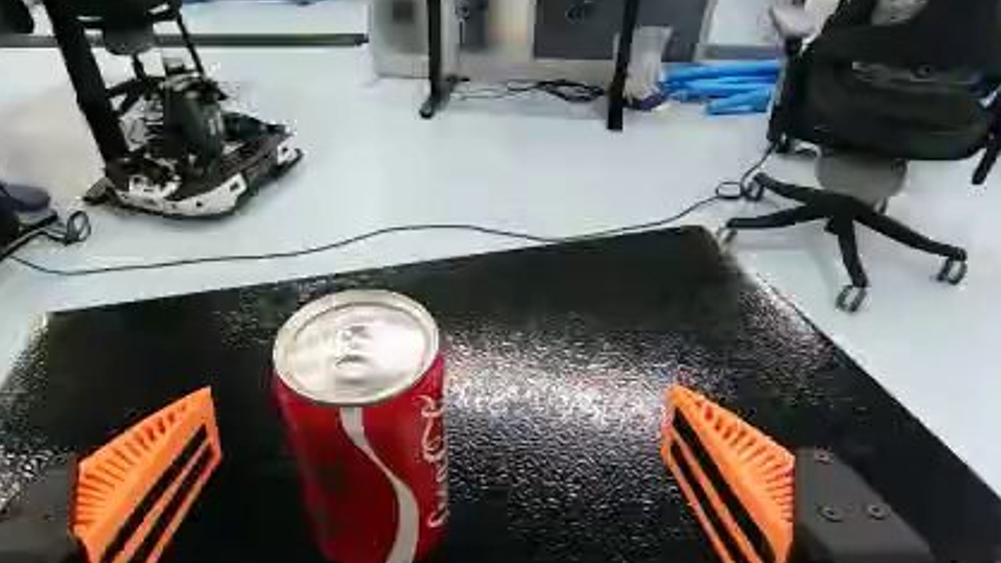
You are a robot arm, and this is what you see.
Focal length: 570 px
- need width of the silver lid
(Unit: cm) Round it.
- 5cm or so.
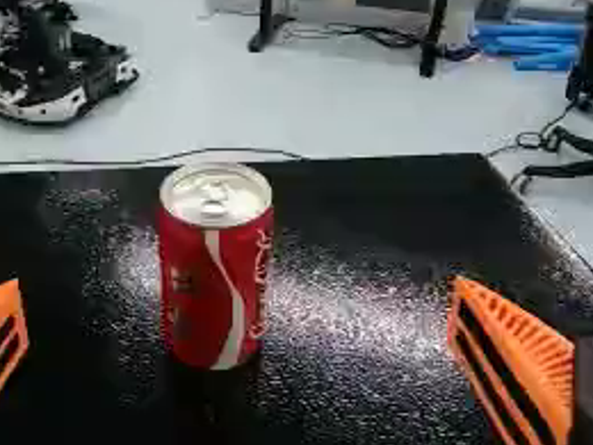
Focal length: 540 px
- need width of the red can
(Unit: cm) Round it.
- 5cm or so.
